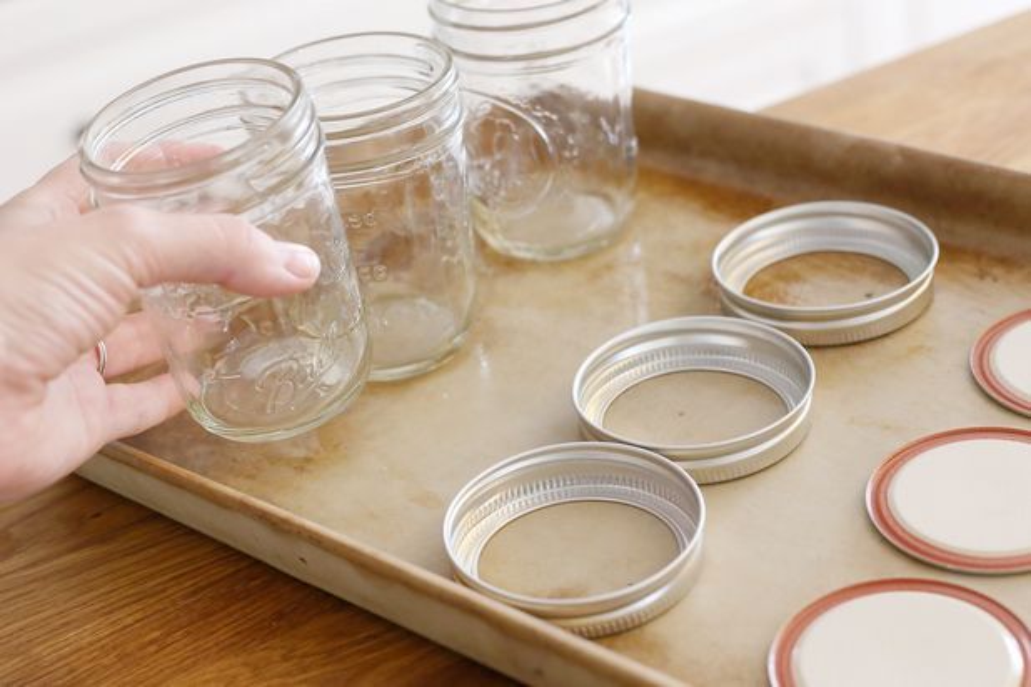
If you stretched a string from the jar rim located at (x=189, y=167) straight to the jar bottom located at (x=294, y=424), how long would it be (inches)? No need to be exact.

Roughly 5 inches.

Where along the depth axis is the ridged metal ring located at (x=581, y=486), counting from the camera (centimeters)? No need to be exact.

80 centimeters or so.

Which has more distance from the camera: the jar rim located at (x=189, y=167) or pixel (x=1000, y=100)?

That would be pixel (x=1000, y=100).

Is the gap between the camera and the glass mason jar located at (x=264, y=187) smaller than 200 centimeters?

Yes

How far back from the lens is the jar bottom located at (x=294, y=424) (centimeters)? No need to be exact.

It's 85 centimeters away.

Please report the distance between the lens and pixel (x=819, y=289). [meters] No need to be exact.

Roughly 0.89 meters.

